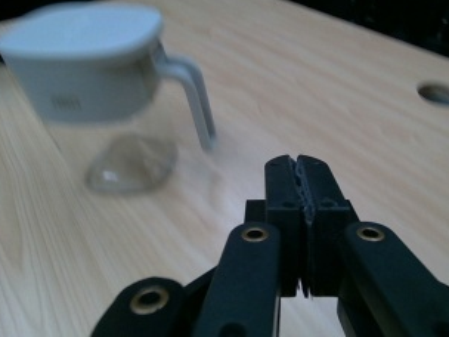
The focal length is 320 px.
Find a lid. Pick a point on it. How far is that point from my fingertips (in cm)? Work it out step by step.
Where the fingertips would meet: at (292, 178), depth ≈ 11.2 cm
Lid: at (70, 31), depth ≈ 18.8 cm
Ahead = object depth - fingertip depth = 18.8 - 11.2 = 7.6 cm
Right of the fingertips ≈ -12.5 cm
Down from the fingertips ≈ -8.2 cm
Straight-line distance = √(ahead² + right² + down²) = √(7.6² + (-12.5)² + (-8.2)²) = 16.8 cm
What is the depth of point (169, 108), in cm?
33.4
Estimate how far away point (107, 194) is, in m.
0.250
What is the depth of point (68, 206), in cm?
24.1
